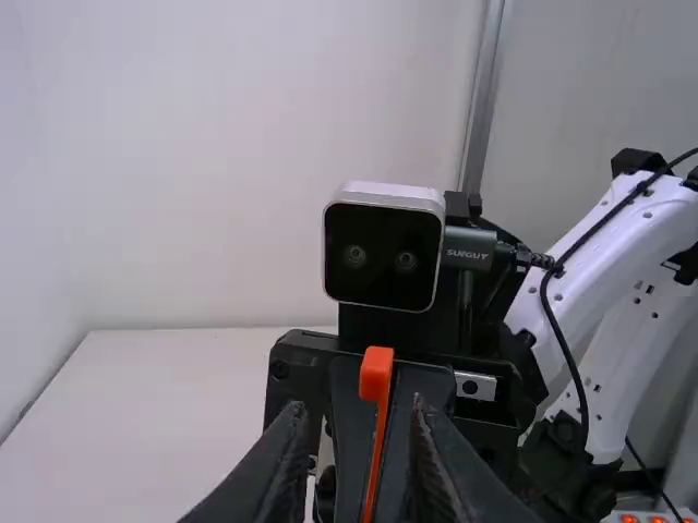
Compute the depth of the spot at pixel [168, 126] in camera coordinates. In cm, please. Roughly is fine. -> 77 cm.
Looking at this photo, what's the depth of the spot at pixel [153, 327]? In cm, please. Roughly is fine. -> 93 cm.
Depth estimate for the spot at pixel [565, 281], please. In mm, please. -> 312 mm.
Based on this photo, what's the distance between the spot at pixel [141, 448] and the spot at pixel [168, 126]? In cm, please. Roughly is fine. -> 54 cm.
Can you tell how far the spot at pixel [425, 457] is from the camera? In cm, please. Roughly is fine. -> 7 cm.
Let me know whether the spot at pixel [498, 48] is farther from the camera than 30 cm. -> Yes.
